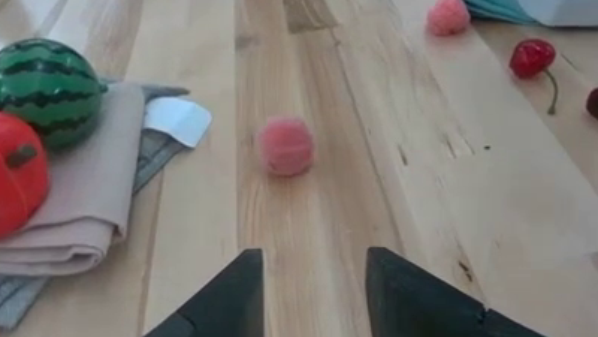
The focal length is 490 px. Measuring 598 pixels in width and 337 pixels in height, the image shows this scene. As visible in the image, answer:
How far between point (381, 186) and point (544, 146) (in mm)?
91

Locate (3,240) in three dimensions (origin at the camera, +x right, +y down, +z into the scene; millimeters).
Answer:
(-141, 34, 221)

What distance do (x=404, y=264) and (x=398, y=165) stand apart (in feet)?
0.580

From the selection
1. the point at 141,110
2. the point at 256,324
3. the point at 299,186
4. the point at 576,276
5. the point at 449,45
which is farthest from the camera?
the point at 449,45

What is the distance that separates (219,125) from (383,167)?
0.363 ft

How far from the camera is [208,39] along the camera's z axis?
1.304 feet

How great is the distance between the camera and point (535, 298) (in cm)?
20.4

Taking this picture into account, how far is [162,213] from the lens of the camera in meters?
0.262

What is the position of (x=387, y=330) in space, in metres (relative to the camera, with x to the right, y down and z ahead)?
(0.017, 0.031, 0.092)

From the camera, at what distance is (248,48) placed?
1.244 feet

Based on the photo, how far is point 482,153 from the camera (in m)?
0.267

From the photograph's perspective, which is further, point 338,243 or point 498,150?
point 498,150

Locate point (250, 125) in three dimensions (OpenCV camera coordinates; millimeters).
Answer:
(-31, -27, 309)

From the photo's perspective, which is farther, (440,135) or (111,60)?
(111,60)

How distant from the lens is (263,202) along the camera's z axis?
260 mm

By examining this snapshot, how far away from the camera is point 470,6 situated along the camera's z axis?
0.361m

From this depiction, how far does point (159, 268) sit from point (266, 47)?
0.206m

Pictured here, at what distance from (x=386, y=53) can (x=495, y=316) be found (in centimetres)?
29.7

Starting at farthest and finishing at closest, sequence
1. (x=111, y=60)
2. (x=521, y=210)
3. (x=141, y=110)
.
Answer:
(x=111, y=60), (x=141, y=110), (x=521, y=210)

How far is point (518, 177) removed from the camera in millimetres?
252

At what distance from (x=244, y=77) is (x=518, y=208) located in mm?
201

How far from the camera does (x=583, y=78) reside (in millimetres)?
303

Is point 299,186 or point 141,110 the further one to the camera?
point 141,110
